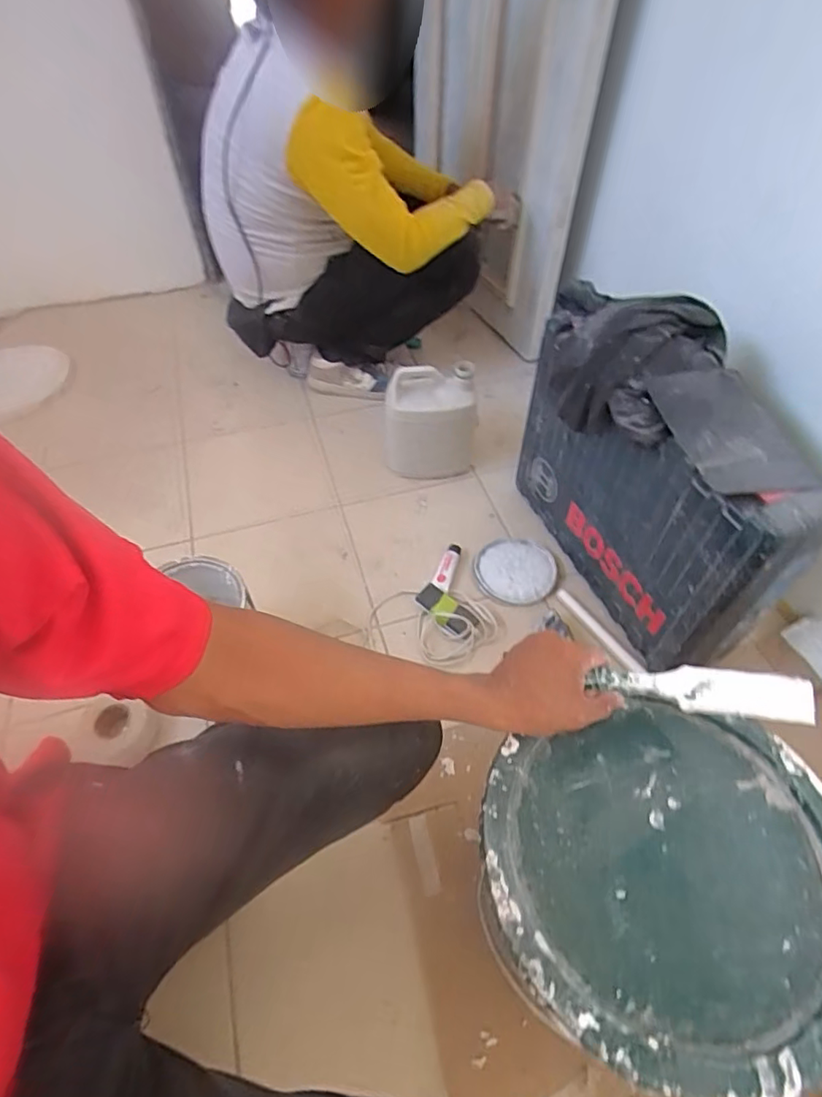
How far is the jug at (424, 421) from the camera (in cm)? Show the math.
Edges: (429, 366), (429, 480)
Real size ~ 23.8 cm
Size in the image = 480 - 366 = 114 px
Focal length ~ 560 px
Distance = focal length * real size / size in the image = 560 * 23.8 / 114 = 116.9 cm
